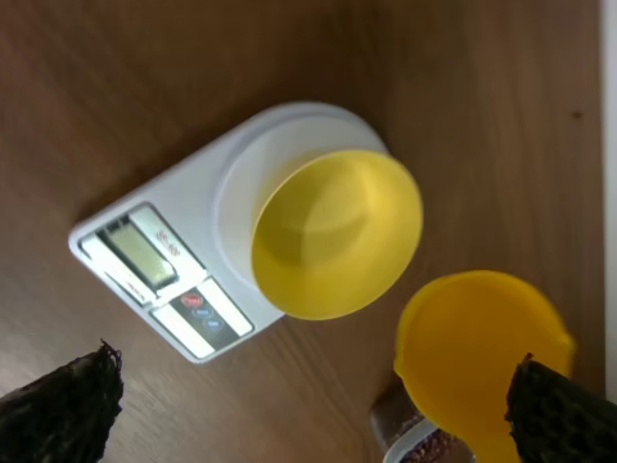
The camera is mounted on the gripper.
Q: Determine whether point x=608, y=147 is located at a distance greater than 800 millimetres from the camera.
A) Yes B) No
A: B
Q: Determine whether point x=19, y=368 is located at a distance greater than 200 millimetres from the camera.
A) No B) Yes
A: B
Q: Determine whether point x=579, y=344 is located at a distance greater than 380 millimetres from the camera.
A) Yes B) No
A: A
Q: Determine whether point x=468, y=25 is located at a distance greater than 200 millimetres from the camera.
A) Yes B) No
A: A
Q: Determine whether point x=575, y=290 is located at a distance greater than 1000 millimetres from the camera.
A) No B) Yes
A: A
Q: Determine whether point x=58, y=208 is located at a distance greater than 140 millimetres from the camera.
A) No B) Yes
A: B
